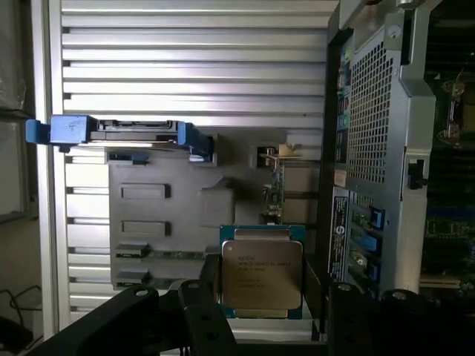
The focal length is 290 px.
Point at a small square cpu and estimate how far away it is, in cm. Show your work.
Pixel: (263, 255)
Opposite edges: (262, 225), (262, 317)
Size in pixels = 317 - 225 = 92 px
Actual size ≈ 4.6 cm
Depth = focal length × actual size / size in pixels = 290 × 4.6 / 92 = 14.5 cm
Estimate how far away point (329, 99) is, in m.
0.335
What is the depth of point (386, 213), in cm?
21.1
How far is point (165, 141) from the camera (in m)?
0.209
